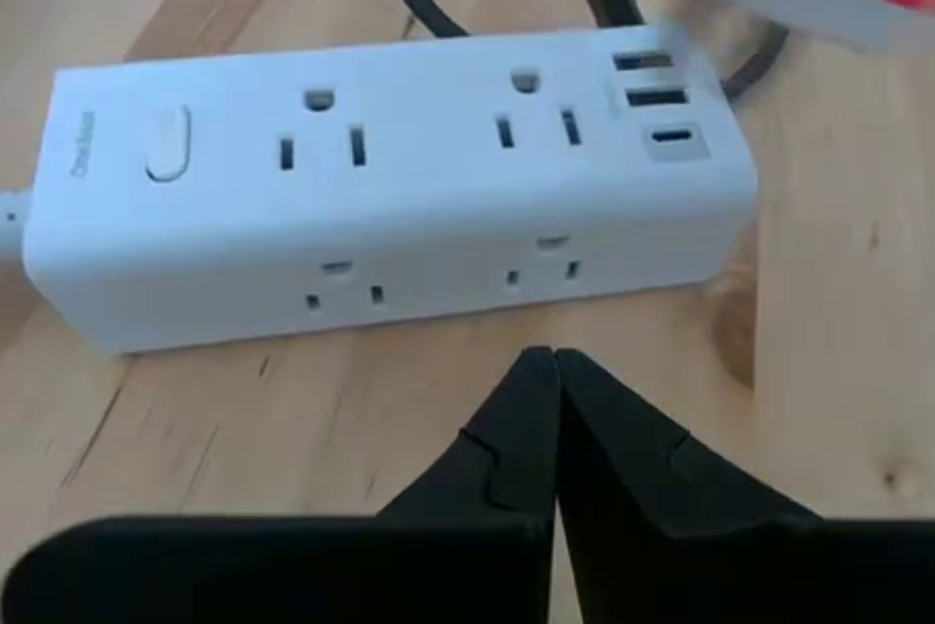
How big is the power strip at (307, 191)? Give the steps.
Real size ≈ 12.8 cm
Opposite edges: (28, 216), (747, 153)
Apparent size = √((747 - 28)² + (216 - 153)²) = 722 px
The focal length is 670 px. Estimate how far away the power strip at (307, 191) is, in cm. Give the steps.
Depth = focal length · real size / apparent size = 670 · 12.8 / 722 = 11.9 cm
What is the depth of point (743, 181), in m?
0.125
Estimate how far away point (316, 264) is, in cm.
12.1
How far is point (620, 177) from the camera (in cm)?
12.3
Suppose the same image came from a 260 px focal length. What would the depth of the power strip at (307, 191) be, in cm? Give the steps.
Depth = focal length · real size / apparent size = 260 · 12.8 / 722 = 4.6 cm
